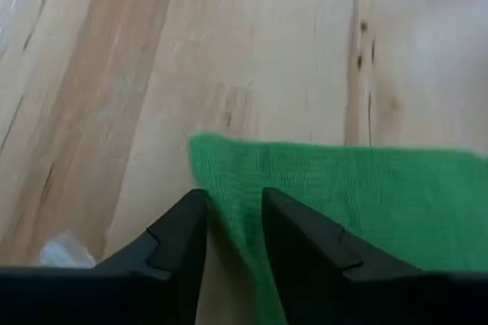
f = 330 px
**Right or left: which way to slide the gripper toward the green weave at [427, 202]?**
Right

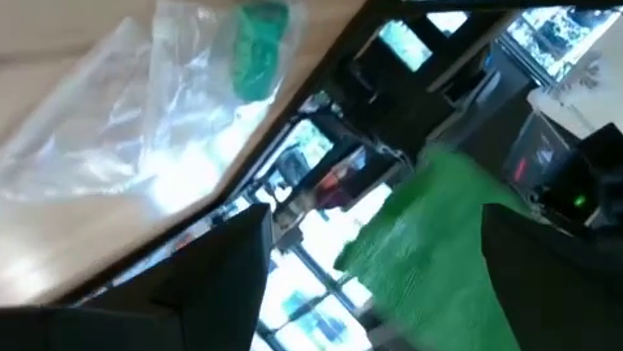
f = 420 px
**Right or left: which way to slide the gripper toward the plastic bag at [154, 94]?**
Left

